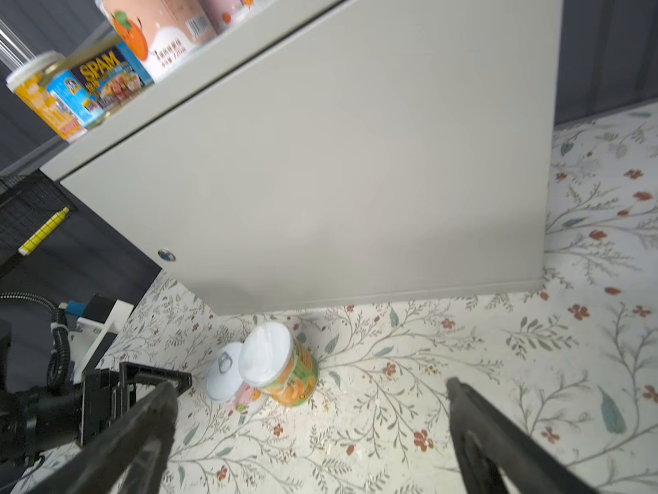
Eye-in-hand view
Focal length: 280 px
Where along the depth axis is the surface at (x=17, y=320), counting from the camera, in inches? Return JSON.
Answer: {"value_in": 21.9}
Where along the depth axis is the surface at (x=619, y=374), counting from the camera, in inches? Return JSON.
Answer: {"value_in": 10.5}
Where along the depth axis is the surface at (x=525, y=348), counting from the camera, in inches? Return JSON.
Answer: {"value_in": 12.1}
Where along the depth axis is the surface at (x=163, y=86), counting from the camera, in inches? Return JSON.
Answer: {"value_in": 9.1}
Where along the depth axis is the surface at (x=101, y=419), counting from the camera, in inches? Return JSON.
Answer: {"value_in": 10.3}
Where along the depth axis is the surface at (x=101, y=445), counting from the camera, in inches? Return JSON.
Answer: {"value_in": 2.5}
